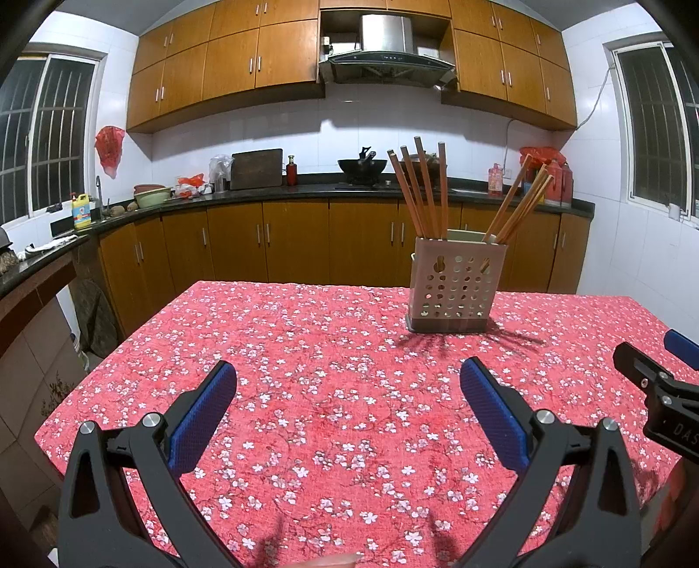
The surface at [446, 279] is 0.085 m above the table.
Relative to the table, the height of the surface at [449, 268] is 0.102 m.
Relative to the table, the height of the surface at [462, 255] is 0.123 m.
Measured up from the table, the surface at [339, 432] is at 0.000 m.
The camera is 0.218 m above the table.
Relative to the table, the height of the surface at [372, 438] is 0.000 m.
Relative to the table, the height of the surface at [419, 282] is 0.079 m.
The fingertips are 0.135 m off the table.
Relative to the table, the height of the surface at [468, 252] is 0.127 m.
